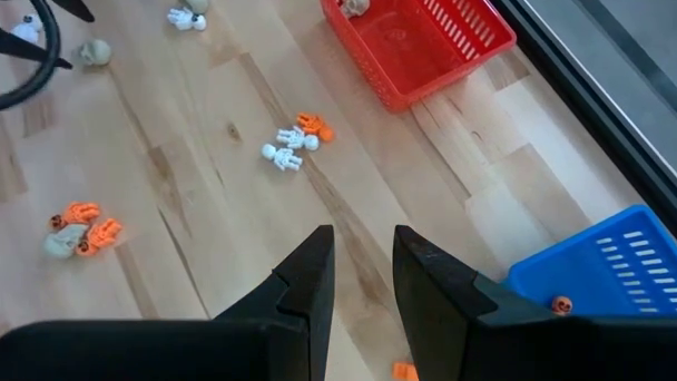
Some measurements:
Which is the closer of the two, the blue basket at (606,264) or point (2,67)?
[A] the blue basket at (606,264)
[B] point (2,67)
[A] the blue basket at (606,264)
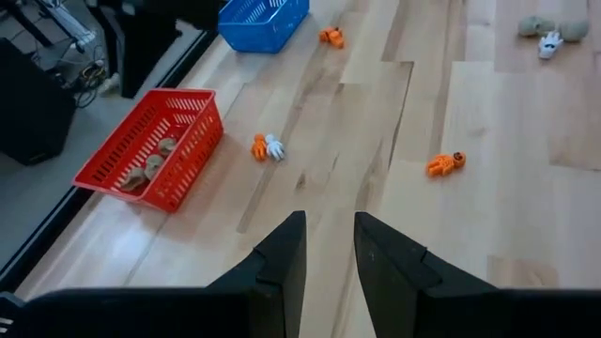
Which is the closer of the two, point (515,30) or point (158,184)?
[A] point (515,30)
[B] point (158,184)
[B] point (158,184)
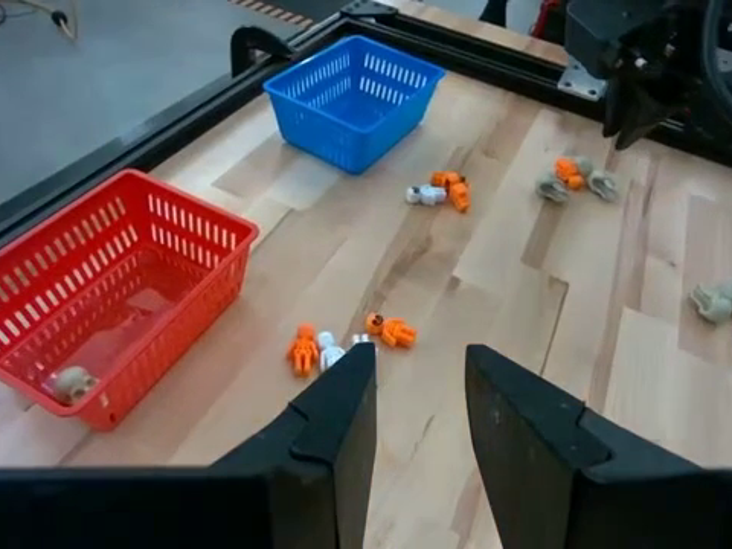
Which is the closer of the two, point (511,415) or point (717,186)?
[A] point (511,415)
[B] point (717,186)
[A] point (511,415)
